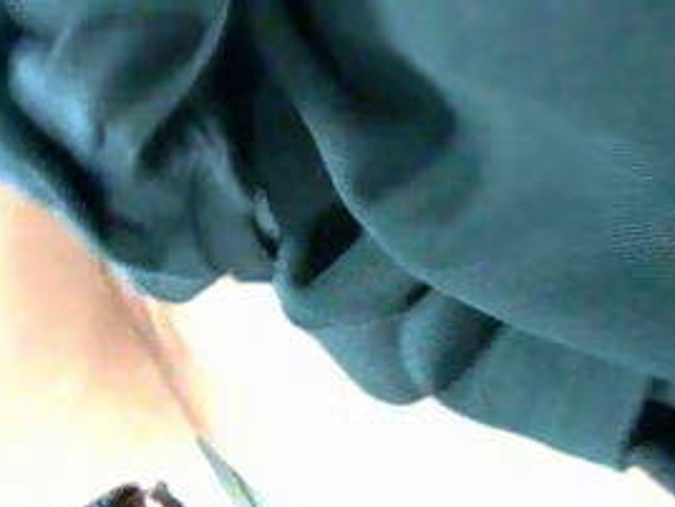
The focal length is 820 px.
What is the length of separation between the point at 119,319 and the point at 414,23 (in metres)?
0.743

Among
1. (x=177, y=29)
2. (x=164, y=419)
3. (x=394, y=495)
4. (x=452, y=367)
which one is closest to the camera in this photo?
(x=177, y=29)

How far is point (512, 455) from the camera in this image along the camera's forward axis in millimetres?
253

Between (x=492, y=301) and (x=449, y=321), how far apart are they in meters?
0.028

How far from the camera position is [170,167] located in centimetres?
16.3

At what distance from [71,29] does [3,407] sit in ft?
2.378

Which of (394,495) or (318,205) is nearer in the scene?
(318,205)

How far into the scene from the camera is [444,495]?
0.330 meters

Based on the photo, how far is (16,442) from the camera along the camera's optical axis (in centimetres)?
82.3

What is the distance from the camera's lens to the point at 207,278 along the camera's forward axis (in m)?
0.196

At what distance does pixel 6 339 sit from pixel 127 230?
66.5 cm

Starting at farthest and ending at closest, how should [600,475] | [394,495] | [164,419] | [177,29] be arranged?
[164,419] → [394,495] → [600,475] → [177,29]

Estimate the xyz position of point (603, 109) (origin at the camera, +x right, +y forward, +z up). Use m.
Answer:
(0.039, 0.114, 0.021)

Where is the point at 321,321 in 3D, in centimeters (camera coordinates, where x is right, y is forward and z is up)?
(-0.3, 19.8, -1.6)

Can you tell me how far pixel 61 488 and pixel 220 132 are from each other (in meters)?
0.776

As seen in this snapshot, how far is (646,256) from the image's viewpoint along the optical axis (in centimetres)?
12.8

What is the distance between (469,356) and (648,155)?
8.2 centimetres

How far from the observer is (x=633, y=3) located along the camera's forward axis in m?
0.099

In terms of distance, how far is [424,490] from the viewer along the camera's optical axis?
345mm

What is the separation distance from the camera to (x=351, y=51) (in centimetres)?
15.4

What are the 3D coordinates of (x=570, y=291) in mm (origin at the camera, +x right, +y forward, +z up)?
(42, 142, -7)

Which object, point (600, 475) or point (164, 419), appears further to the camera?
point (164, 419)

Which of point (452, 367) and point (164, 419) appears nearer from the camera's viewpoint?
point (452, 367)
